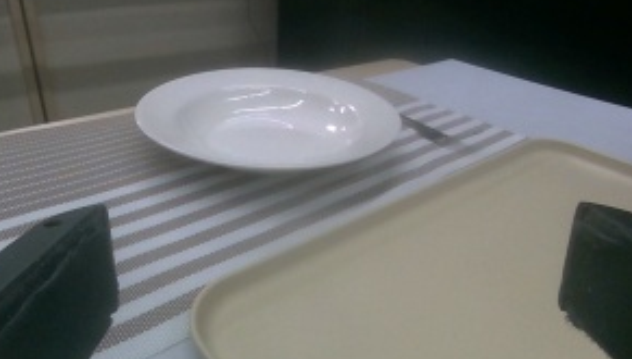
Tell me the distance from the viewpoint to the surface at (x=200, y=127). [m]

0.40 m

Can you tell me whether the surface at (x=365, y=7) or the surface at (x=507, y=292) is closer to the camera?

the surface at (x=507, y=292)

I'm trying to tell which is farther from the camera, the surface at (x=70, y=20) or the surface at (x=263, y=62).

the surface at (x=263, y=62)

